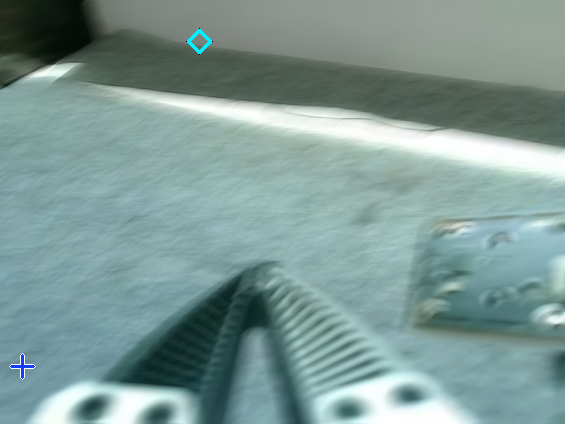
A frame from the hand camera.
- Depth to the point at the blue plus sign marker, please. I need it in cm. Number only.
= 20.9
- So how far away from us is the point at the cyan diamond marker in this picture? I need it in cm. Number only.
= 50.3
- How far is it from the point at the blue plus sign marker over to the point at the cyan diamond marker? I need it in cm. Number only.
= 41.9
